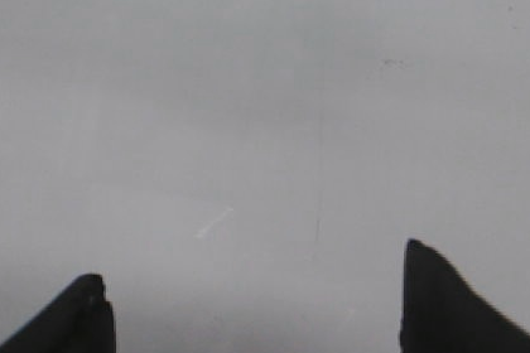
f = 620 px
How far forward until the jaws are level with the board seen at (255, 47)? 0.193 m
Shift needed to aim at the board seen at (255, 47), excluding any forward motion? Left 0.002 m, up 0.012 m
